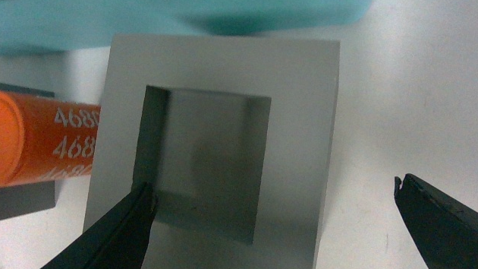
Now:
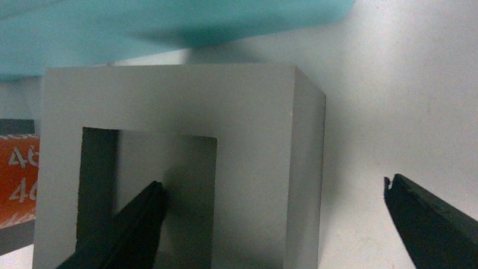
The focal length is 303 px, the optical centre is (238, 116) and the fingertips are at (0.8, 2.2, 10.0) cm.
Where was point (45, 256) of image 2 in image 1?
[101, 198]
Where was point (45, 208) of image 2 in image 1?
[104, 153]
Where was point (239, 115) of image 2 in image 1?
[291, 80]
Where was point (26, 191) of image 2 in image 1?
[66, 148]
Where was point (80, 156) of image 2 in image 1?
[142, 109]
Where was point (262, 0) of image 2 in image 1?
out of view
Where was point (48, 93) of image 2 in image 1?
[115, 54]
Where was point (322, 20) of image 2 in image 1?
[340, 21]
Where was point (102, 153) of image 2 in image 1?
[157, 110]
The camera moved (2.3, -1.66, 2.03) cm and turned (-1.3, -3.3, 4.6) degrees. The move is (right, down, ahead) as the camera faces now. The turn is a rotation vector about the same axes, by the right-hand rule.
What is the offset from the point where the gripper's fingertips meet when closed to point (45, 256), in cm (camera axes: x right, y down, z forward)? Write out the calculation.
In image 1: (101, 198)
Lens distortion: small
Without the rotation = (101, 198) rotated by (1.3, 3.3, -4.6) degrees = (129, 199)
Shift in x = 129 − 45 = 84 px
Pixels from centre = 129 − 238 = -109 px
Depth = (focal length × move right − pixels from centre × move ahead) / shift = (303 × 2.3 − (-109) × 2.03) / 84 = (696.9 − (-221.27)) / 84 = 918.17 / 84 = 10.9 cm
Right of the camera = (x − centre x) × depth / focal length = (45 − 238) × 10.9 / 303 = -6.9 cm
Down from the camera = (y − centre y) × depth / focal length = (256 − 116) × 10.9 / 303 = 5.0 cm
Offset = (right, down, depth) − fingertips = (-6.9, 5.0, 10.9) − (0.8, 2.2, 10.0) = (-7.7, 2.8, 0.9) cm
Between the fingers? no
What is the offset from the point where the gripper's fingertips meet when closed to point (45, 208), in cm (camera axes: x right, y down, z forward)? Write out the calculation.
In image 1: (104, 153)
Lens distortion: small
Without the rotation = (104, 153) rotated by (1.3, 3.3, -4.6) degrees = (128, 155)
Shift in x = 128 − 45 = 83 px
Pixels from centre = 128 − 238 = -110 px
Depth = (focal length × move right − pixels from centre × move ahead) / shift = (303 × 2.3 − (-110) × 2.03) / 83 = (696.9 − (-223.3)) / 83 = 920.2 / 83 = 11.1 cm
Right of the camera = (x − centre x) × depth / focal length = (45 − 238) × 11.1 / 303 = -7.1 cm
Down from the camera = (y − centre y) × depth / focal length = (208 − 116) × 11.1 / 303 = 3.4 cm
Offset = (right, down, depth) − fingertips = (-7.1, 3.4, 11.1) − (0.8, 2.2, 10.0) = (-7.9, 1.2, 1.1) cm
Between the fingers? no
